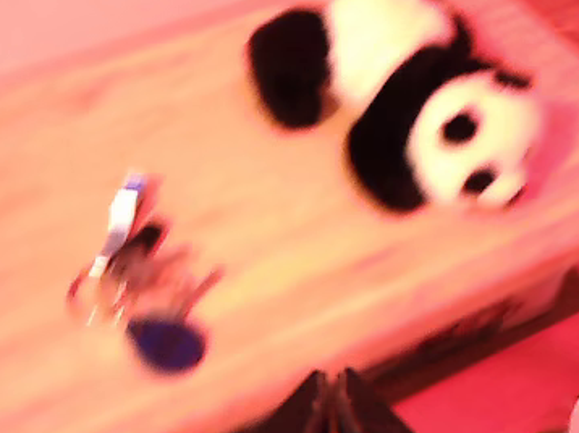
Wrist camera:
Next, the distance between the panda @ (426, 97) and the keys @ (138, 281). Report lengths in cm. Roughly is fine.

~18 cm

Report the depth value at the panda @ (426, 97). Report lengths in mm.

~385 mm

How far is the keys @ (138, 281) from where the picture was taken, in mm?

~380 mm

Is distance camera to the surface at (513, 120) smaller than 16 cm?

no

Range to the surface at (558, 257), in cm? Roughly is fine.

~39 cm

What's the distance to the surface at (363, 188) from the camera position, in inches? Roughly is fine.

~16 in

